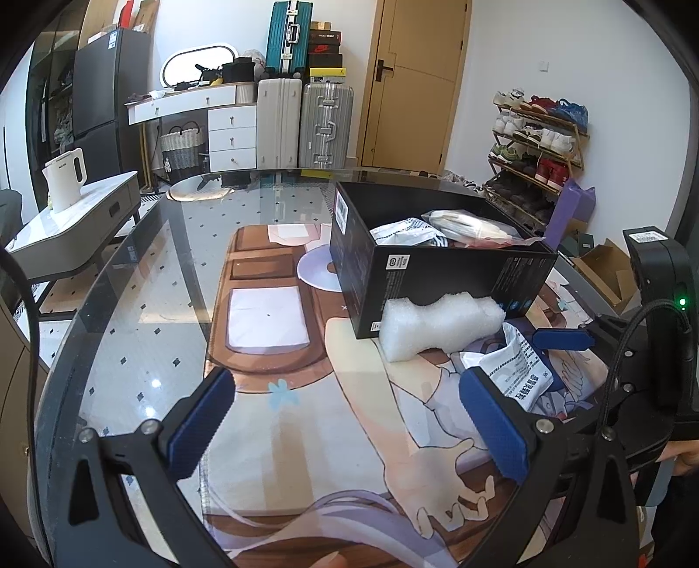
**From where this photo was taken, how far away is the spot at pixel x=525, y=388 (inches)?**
6.0 in

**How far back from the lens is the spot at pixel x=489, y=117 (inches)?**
66.6 in

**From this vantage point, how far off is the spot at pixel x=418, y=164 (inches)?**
95.2 in

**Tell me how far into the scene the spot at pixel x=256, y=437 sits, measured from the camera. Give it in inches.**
4.8 in

